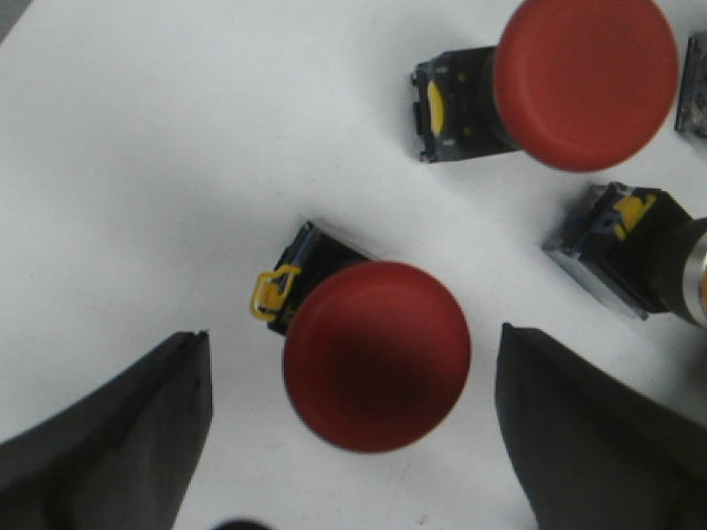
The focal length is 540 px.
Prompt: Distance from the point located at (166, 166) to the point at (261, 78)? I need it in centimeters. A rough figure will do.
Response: I'd say 4 cm.

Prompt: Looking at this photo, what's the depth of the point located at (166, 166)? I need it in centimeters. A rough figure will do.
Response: Looks like 17 cm.

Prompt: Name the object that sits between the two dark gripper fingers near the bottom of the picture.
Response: A red push button

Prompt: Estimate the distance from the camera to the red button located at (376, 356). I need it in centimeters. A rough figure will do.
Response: About 11 cm from the camera.

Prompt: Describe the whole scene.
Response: A close-up view looks down at several round-topped parts with black bodies on a pale surface. Two of them have red tops, and others are partly cut off at the right side. Two dark, blurry gripper fingers reach in from the lower left and lower right.

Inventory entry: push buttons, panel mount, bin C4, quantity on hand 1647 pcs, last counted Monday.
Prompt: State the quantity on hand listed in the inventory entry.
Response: The quantity on hand is 1647 pcs.

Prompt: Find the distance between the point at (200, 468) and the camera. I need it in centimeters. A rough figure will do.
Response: Estimated at 18 cm.

